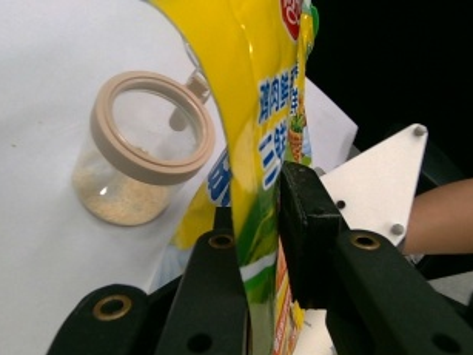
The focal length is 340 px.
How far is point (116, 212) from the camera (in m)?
0.263
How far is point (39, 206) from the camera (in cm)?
24.1
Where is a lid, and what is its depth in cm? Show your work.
Location: (153, 170)
Opposite edges: (93, 108), (211, 148)
Size in pixels = √((211 − 93)² + (148 − 108)²) = 125 px
Real size ≈ 7.7 cm
Distance from the camera = focal length × real size / size in pixels = 340 × 7.7 / 125 = 20.9 cm
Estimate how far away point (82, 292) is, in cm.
23.1
